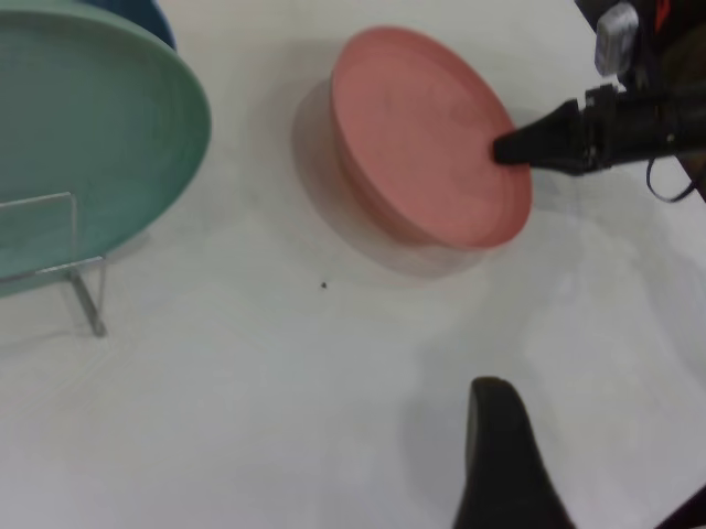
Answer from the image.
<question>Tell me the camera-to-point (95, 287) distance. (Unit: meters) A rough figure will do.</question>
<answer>0.41 m</answer>
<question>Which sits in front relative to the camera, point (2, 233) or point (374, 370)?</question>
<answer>point (2, 233)</answer>
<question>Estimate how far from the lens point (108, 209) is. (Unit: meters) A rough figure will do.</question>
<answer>0.37 m</answer>
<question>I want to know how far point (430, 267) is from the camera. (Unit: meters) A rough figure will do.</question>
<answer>0.53 m</answer>
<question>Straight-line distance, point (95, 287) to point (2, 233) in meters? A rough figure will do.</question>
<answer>0.07 m</answer>
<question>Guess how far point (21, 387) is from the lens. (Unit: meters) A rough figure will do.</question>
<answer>0.37 m</answer>
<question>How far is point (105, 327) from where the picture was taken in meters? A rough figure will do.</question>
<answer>0.40 m</answer>
